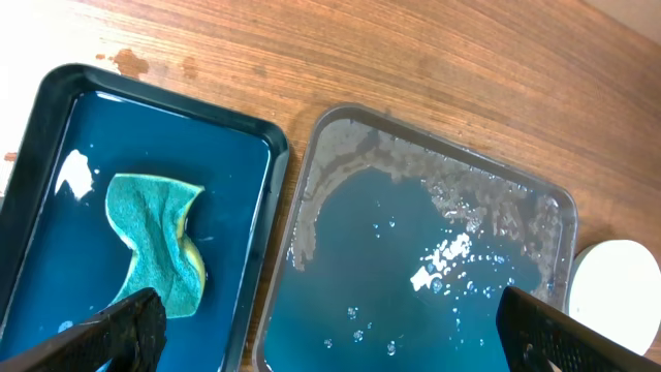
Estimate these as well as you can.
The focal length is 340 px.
Could you estimate how far the spot at pixel (x=61, y=299) is from the camera (cm)?

Approx. 26.6 centimetres

How far is the spot at pixel (x=109, y=183) from where the picture was taken (cm)?

Approx. 27.9 centimetres

Is the spot at pixel (x=369, y=341) set back farther from the camera than the spot at pixel (x=5, y=142)? Write 1 for yes and 0 for no.

1

Estimate the distance from the camera to the spot at pixel (x=355, y=266). (Unit: cm)

Approx. 35.7 centimetres

what is distance of the spot at pixel (x=427, y=237) to the camera
(Unit: cm)

Approx. 39.0 centimetres

Estimate how far the spot at pixel (x=355, y=266) lies from the spot at pixel (x=67, y=17) in the physical scene. (Unit: cm)

Approx. 34.2 centimetres

If I'm looking through this camera, how far away is the spot at pixel (x=67, y=17) (cm)?

Approx. 27.5 centimetres

How far is the spot at pixel (x=61, y=299) located from the spot at pixel (x=369, y=341) (cm)?

Approx. 28.5 centimetres

